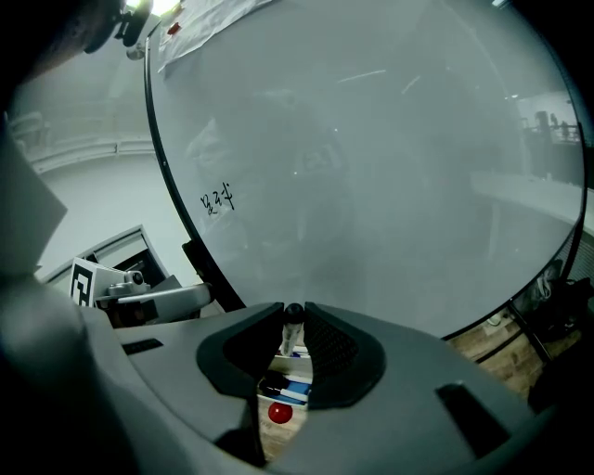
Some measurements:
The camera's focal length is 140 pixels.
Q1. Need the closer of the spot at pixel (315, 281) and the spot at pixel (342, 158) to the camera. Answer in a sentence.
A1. The spot at pixel (342, 158) is nearer.

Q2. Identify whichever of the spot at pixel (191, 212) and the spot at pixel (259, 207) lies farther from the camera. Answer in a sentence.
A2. It's the spot at pixel (191, 212).

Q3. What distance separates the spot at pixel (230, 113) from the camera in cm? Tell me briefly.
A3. Maybe 10.3 cm.

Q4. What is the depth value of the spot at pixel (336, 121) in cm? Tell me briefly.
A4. Around 9.0 cm.

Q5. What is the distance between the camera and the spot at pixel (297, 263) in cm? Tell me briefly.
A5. Roughly 14.7 cm from the viewpoint.

